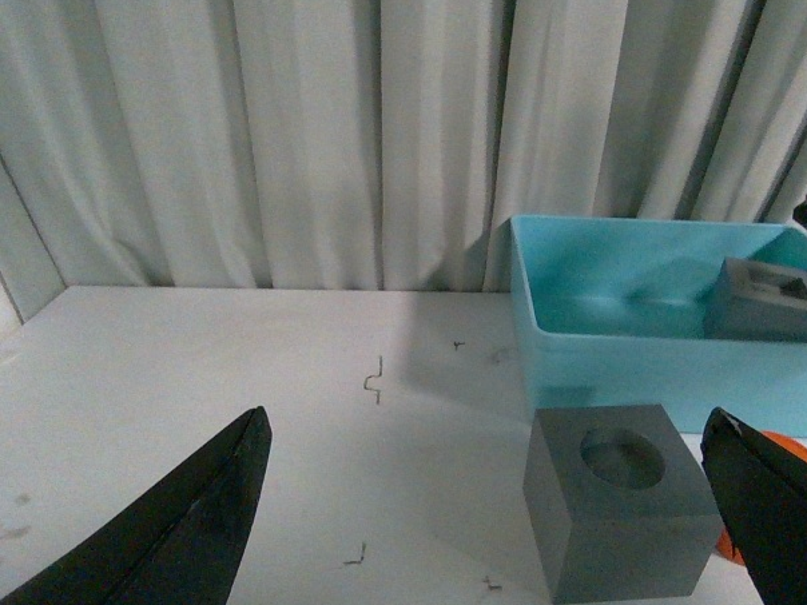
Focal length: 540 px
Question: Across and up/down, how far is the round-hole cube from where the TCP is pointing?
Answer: 3.7 in right and 7.0 in down, roughly.

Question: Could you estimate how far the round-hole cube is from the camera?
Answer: Its depth is about 11.4 in.

